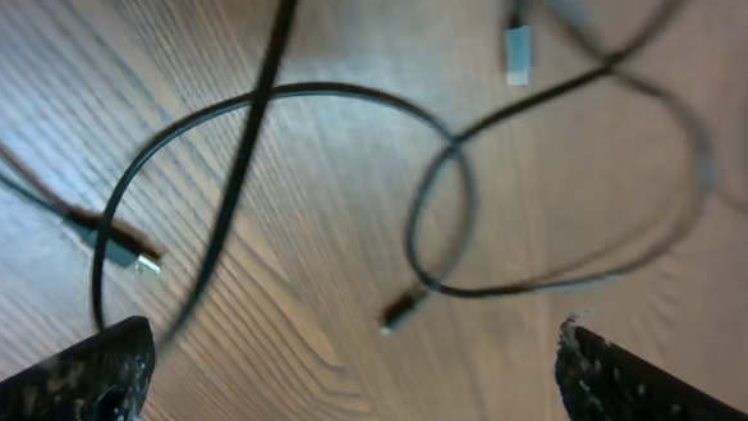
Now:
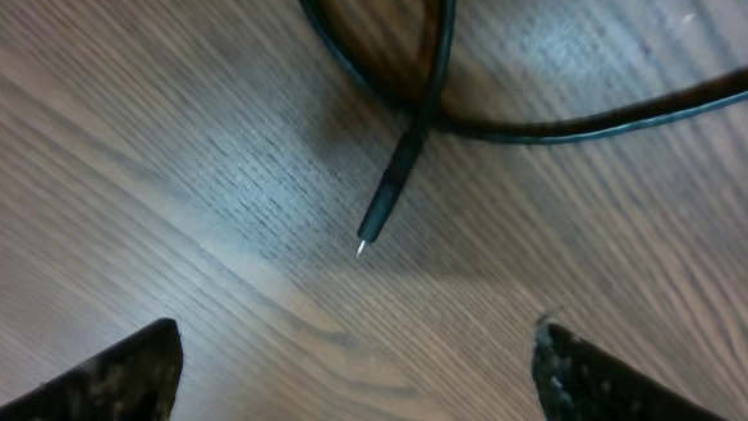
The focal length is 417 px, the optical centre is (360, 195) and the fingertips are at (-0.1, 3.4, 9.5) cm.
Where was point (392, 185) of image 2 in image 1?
[408, 308]
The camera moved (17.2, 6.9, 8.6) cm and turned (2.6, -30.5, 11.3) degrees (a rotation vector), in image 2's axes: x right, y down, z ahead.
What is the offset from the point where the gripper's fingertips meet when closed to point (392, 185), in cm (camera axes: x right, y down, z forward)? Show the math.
In image 1: (408, 308)
Lens distortion: small
With the camera's turn undone = (408, 308) rotated by (-2.6, 30.5, -11.3) degrees = (710, 321)
Shift in x = 710 - 392 = 318 px
Pixels from centre = 710 - 360 = 350 px
Depth = (focal length * move right - pixels from centre * move ahead) / shift = (417 * 17.2 - 350 * 8.6) / 318 = (7172.4 - 3010) / 318 = 4162.4 / 318 = 13.1 cm
Right of the camera = (x - centre x) * depth / focal length = (392 - 360) * 13.1 / 417 = 1.0 cm
Down from the camera = (y - centre y) * depth / focal length = (185 - 195) * 13.1 / 417 = -0.3 cm
Offset = (right, down, depth) - fingertips = (1.0, -0.3, 13.1) - (-0.1, 3.4, 9.5) = (1.1, -3.7, 3.6) cm
Would closing now pinch that exact spot? no
